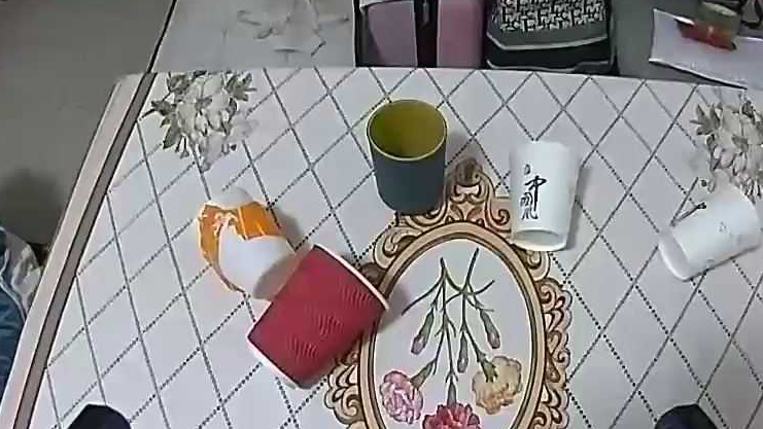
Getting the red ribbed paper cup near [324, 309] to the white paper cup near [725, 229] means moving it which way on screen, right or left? Right.
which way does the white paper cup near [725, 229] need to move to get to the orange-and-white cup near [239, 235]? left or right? Left.
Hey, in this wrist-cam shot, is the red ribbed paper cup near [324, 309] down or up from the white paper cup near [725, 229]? Down.
